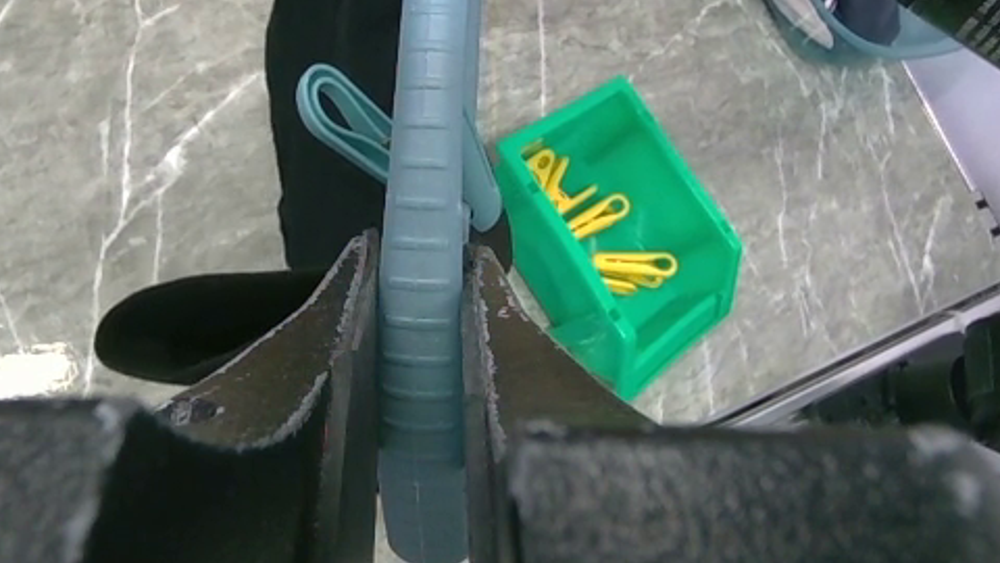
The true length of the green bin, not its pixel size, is 0.185 metres.
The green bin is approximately 0.130 metres in width.
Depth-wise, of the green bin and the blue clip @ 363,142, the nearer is the blue clip.
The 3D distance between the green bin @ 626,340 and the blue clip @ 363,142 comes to 0.340 metres.
